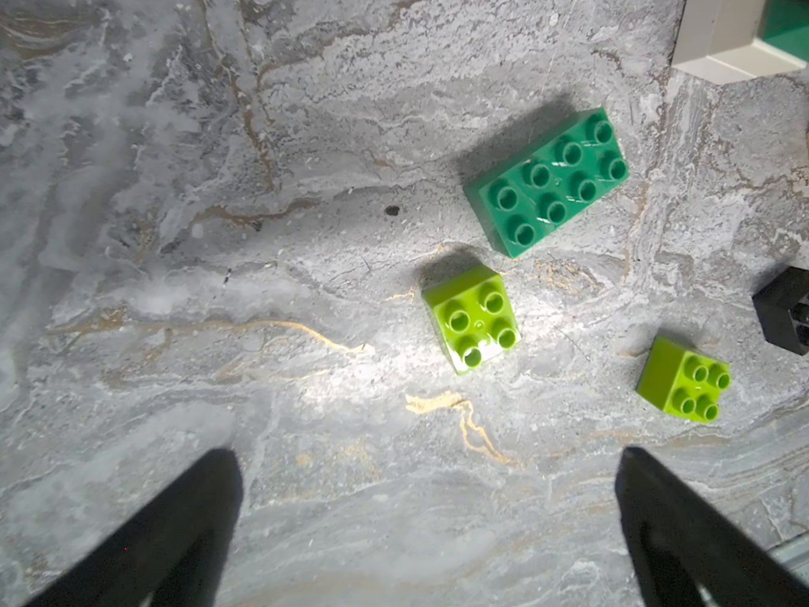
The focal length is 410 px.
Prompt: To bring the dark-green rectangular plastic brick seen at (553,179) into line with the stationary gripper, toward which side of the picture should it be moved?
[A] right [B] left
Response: [B] left

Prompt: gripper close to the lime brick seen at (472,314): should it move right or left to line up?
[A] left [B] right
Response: [B] right

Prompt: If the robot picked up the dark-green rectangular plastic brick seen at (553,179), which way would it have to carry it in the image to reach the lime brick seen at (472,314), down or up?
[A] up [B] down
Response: [B] down

